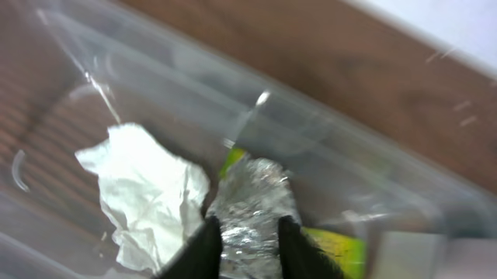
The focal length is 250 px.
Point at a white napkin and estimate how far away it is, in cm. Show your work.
Location: (154, 184)
Endpoints: (103, 211), (204, 172)
Size in pixels = √((204 − 103)² + (211 − 172)²) = 108 px
Actual size ≈ 7.9 cm
Depth = focal length × actual size / size in pixels = 250 × 7.9 / 108 = 18.3 cm
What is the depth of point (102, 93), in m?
0.221
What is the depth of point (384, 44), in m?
0.302
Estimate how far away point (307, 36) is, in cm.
28.8
